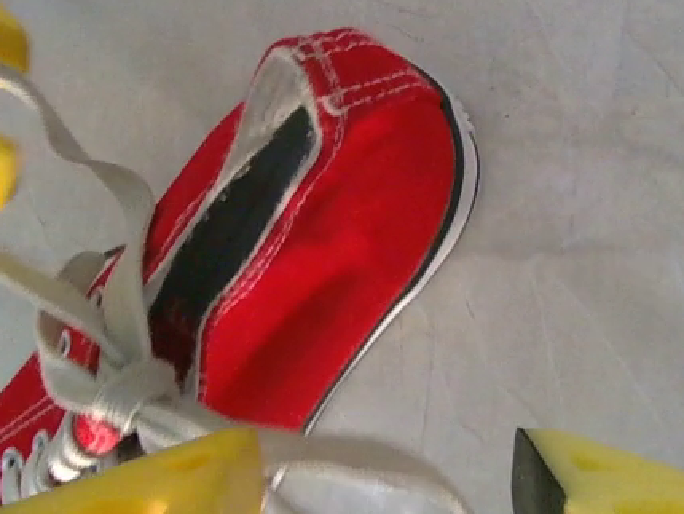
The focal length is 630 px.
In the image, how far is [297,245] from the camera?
138 millimetres

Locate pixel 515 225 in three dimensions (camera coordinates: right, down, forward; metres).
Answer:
(0.049, -0.009, 0.174)

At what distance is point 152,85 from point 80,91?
29 millimetres

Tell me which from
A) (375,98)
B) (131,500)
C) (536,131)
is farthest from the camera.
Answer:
(536,131)

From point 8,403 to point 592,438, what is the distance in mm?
173

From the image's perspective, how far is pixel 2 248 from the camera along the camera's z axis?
0.236m

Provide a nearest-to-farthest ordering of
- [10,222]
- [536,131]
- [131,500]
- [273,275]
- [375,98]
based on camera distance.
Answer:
[131,500], [375,98], [273,275], [536,131], [10,222]

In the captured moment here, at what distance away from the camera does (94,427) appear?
145 mm

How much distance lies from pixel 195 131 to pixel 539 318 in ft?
0.399

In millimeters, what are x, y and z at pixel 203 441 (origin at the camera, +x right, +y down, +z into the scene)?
(-19, 25, 88)

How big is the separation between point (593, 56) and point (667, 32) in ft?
0.062

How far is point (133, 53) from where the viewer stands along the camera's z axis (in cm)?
20.7

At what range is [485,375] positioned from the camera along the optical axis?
0.183 m

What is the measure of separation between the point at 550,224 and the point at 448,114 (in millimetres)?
53

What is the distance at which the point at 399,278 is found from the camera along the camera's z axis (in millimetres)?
152

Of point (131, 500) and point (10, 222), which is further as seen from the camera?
point (10, 222)

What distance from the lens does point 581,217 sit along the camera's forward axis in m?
0.168

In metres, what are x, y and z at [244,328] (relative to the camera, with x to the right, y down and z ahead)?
(-0.023, 0.017, 0.152)

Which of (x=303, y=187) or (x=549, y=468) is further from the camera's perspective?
(x=303, y=187)

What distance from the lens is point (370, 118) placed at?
11.8cm

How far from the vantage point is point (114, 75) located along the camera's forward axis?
210 mm

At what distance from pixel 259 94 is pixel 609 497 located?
3.50 inches

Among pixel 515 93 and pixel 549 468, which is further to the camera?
pixel 515 93
